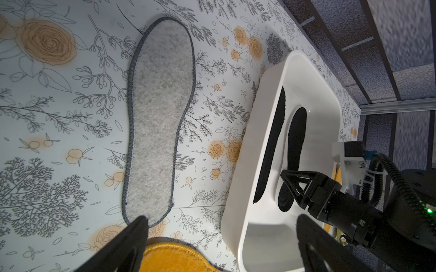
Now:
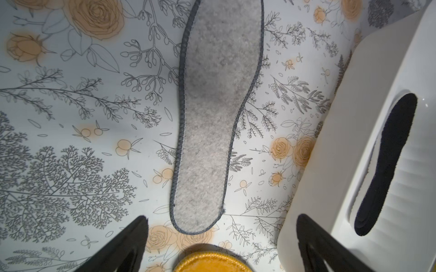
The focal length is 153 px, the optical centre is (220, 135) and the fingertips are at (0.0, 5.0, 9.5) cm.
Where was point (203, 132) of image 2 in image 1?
[151, 139]
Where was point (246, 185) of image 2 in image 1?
[191, 181]
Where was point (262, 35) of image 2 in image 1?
[194, 67]
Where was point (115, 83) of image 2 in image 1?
[67, 100]
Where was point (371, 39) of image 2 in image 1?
[267, 72]
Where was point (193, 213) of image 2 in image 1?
[145, 209]
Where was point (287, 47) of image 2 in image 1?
[214, 75]
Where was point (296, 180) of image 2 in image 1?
[231, 173]
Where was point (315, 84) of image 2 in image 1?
[237, 101]
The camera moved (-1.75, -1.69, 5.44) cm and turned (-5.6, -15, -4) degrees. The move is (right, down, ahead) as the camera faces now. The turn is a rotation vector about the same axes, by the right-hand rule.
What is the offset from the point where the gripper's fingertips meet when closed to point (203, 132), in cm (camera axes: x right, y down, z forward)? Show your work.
In image 1: (151, 139)
Lens distortion: small
Without the rotation = (151, 139) rotated by (5.6, 15, 4) degrees = (195, 121)
Parallax in y = 121 - 132 = -11 px
Pixels from centre = 121 - 135 = -14 px
Depth = (focal length * move down - pixels from centre * move ahead) / parallax = (153 * (-1.69) - (-14) * 5.44) / (-11) = (-258.57 - (-76.16)) / (-11) = -182.41 / (-11) = 16.6 cm
Right of the camera = (x - centre x) * depth / focal length = (203 - 220) * 16.6 / 153 = -1.8 cm
Down from the camera = (y - centre y) * depth / focal length = (132 - 135) * 16.6 / 153 = -0.3 cm
From the fingertips = (right, down, depth) - fingertips = (-1.8, -0.3, 16.6) - (0.0, 5.0, 9.5) = (-1.8, -5.3, 7.1) cm
Between the fingers? no
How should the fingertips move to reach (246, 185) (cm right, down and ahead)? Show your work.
In image 1: (191, 181)
Lens distortion: small
Without the rotation = (191, 181) rotated by (5.6, 15, 4) degrees = (229, 164)
Parallax in y = 164 - 185 = -21 px
Pixels from centre = 164 - 135 = 29 px
Depth = (focal length * move down - pixels from centre * move ahead) / parallax = (153 * (-1.69) - 29 * 5.44) / (-21) = (-258.57 - 157.76) / (-21) = -416.33 / (-21) = 19.8 cm
Right of the camera ~ 3.5 cm
Down from the camera ~ 6.2 cm
From the fingertips = (right, down, depth) - fingertips = (3.5, 6.2, 19.8) - (0.0, 5.0, 9.5) = (3.5, 1.2, 10.3) cm
Between the fingers? no
